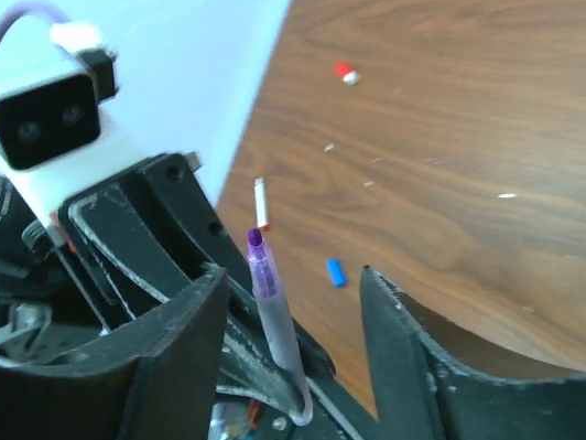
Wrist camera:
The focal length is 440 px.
Operator: what's the real distance pixel [279, 93] to pixel [10, 225]
Answer in meters. No need to be exact. Number only.
Robot: 0.47
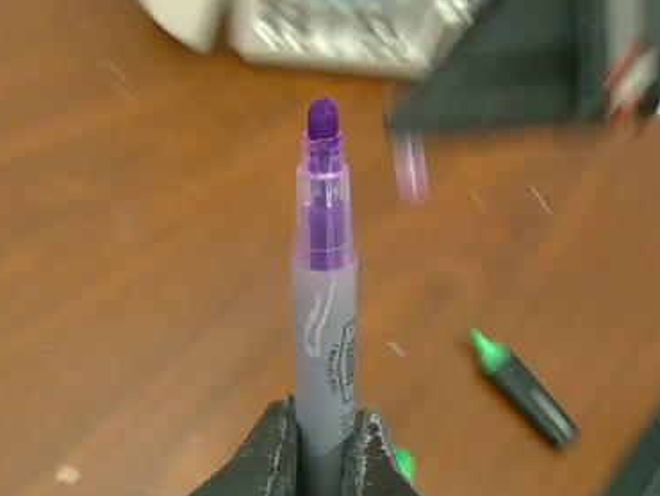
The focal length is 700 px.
Operator: what's the real distance pixel [193, 159] to pixel [18, 272]
Answer in meters. No need to be exact. Number only.
Robot: 0.14
